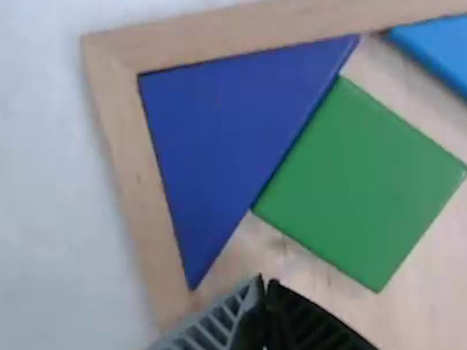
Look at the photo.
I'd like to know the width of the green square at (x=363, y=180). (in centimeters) About 3.6cm
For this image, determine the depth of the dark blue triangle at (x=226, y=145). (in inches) About 4.4in
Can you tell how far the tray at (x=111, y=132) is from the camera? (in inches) About 4.4in
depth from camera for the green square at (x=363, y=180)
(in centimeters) About 11.6cm
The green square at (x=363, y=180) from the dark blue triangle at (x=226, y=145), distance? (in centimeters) About 3.1cm
